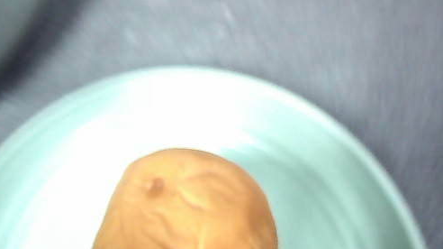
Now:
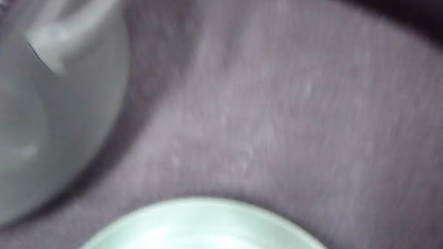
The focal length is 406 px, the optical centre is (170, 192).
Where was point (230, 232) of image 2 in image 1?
[202, 114]
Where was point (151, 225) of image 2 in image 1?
[97, 113]
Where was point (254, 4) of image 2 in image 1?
out of view
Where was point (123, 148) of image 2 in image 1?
[64, 27]
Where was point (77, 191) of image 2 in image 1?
[7, 86]
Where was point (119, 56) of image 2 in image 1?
out of view
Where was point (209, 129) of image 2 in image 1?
out of view
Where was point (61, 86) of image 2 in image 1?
out of view
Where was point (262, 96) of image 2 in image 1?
out of view
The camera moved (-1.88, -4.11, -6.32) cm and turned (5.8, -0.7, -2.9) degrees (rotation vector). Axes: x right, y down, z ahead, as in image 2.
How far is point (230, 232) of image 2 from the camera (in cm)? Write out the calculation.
Match in image 1: (202, 114)
Lens distortion: small
Without the rotation = (202, 114) rotated by (-5.8, 0.7, 2.9) degrees = (209, 158)
Shift in y = 158 − 232 = -74 px
Pixels from centre = 158 − 192 = -34 px
Depth = (focal length × move down − pixels from centre × move ahead) / shift = (406 × (-4.11) − (-34) × (-6.32)) / (-74) = (-1668.66 − 214.88) / (-74) = -1883.54 / (-74) = 25.5 cm
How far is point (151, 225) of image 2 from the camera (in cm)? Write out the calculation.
Match in image 1: (97, 113)
Lens distortion: small
Without the rotation = (97, 113) rotated by (-5.8, 0.7, 2.9) degrees = (106, 152)
Shift in y = 152 − 225 = -73 px
Pixels from centre = 152 − 192 = -40 px
Depth = (focal length × move down − pixels from centre × move ahead) / shift = (406 × (-4.11) − (-40) × (-6.32)) / (-73) = (-1668.66 − 252.8) / (-73) = -1921.46 / (-73) = 26.3 cm
